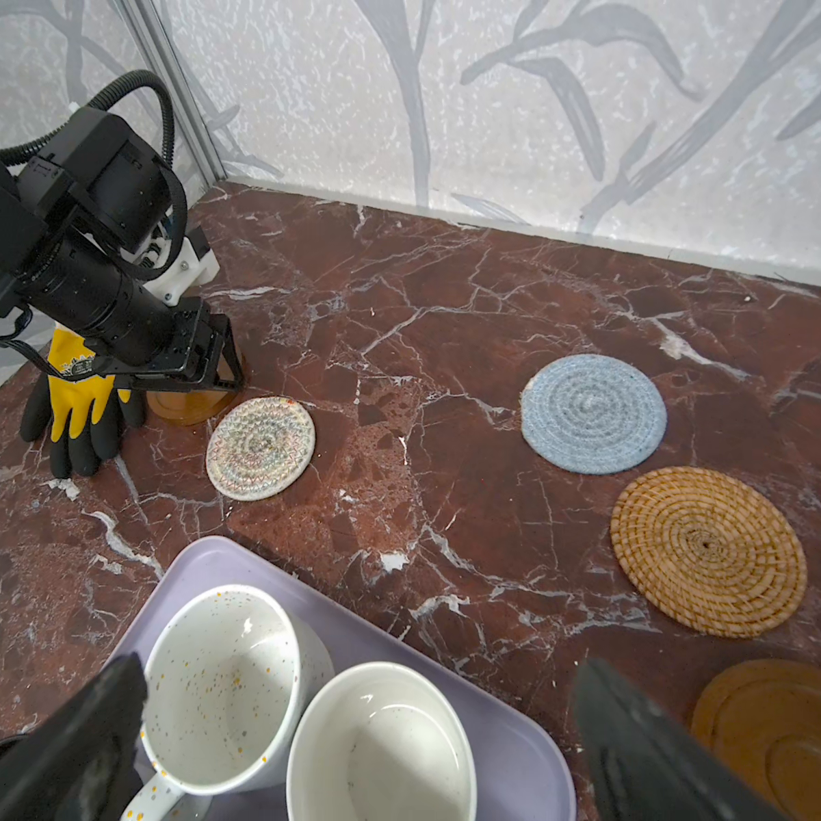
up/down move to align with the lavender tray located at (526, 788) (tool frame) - 8.1 in down
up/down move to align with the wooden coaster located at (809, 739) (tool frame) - 6.5 in down
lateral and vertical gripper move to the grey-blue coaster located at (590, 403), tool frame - 7.8 in right; 2.9 in down
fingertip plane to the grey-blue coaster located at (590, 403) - 10.9 in
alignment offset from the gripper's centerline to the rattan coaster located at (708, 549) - 9.3 in right; 4.8 in down
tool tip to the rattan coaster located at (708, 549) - 12.4 in
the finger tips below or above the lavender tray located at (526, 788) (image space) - above
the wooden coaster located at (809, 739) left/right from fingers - 9.6 in right
